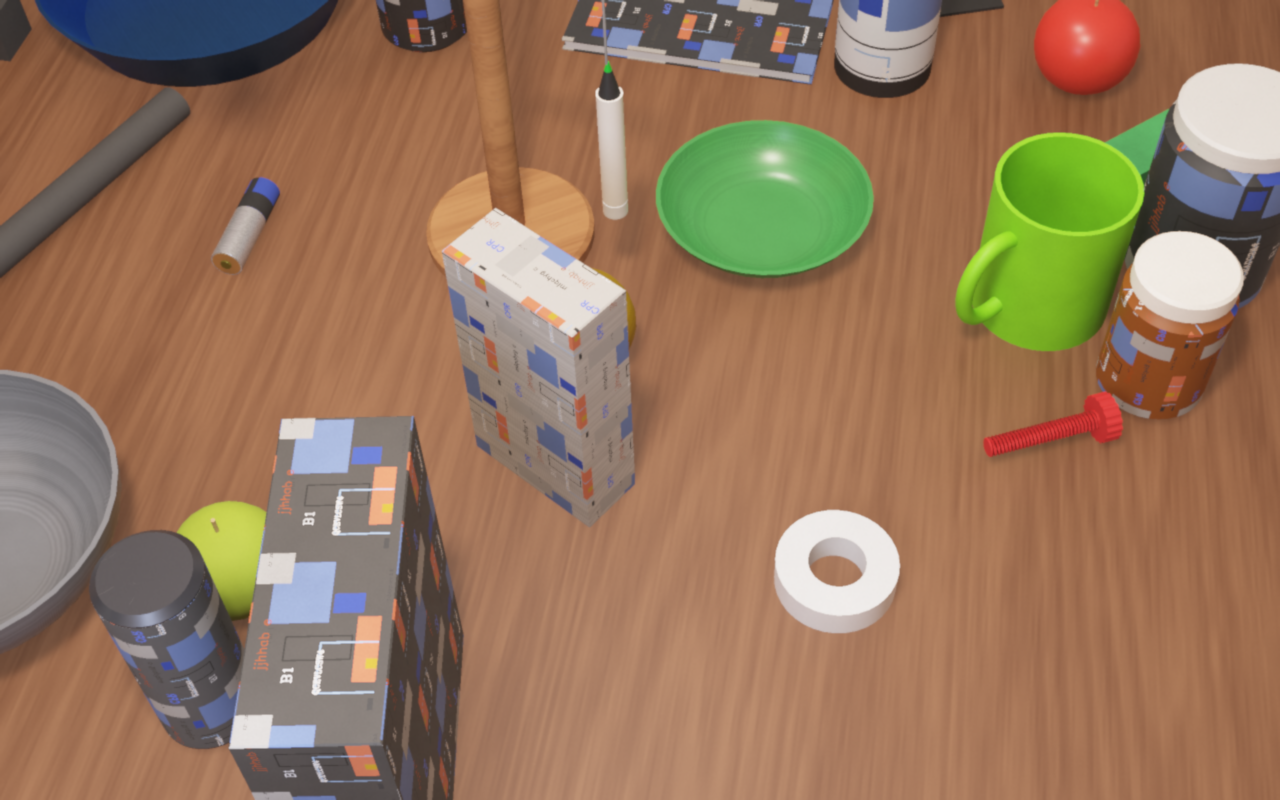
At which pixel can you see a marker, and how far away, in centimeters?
[612,145], 90.8 centimeters

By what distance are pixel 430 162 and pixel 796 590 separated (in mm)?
423

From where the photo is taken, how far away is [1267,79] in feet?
3.029

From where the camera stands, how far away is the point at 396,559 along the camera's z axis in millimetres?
663

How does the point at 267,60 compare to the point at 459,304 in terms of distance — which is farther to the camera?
the point at 267,60

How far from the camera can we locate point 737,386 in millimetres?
967

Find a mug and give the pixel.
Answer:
(1043, 264)

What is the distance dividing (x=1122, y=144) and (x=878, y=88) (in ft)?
0.563

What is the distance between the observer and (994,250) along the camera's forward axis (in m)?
0.913

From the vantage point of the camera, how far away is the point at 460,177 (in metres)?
1.084

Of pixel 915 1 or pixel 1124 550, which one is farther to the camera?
pixel 915 1

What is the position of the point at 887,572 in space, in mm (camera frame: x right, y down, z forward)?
(134, 93, 862)

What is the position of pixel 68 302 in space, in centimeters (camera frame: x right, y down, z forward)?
(-36.7, -6.3, 102.3)

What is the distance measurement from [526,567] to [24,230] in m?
0.417

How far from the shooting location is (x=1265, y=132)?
89.6cm

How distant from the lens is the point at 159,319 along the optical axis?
1012mm

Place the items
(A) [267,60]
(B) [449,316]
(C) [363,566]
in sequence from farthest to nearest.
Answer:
(A) [267,60]
(B) [449,316]
(C) [363,566]

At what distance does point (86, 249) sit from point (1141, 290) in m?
0.666

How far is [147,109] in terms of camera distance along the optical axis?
1.097 metres
